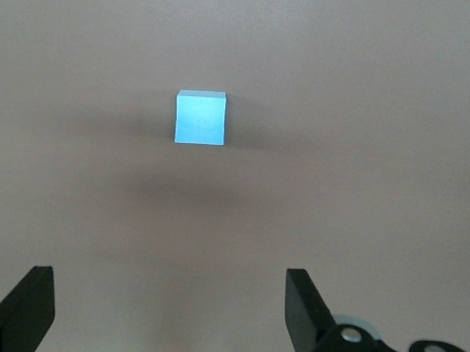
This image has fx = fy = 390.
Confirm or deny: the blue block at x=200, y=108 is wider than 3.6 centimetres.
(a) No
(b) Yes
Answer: b
